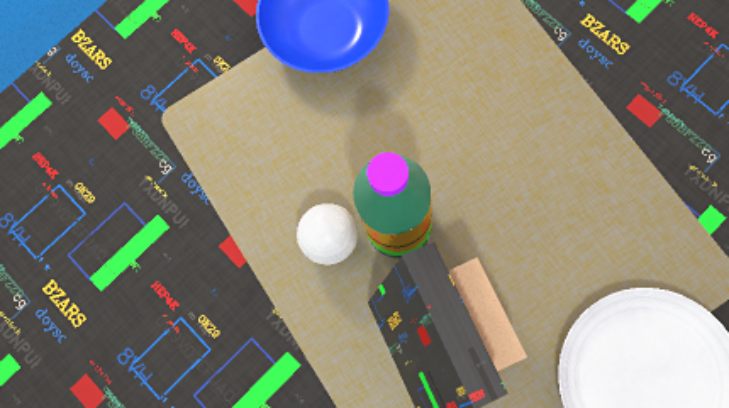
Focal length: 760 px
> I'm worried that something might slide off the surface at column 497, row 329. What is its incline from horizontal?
about 0 degrees
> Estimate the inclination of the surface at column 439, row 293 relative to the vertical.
about 74 degrees
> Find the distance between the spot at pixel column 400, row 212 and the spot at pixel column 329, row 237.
about 11.4 cm
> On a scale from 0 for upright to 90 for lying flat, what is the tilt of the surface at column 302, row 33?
about 89 degrees
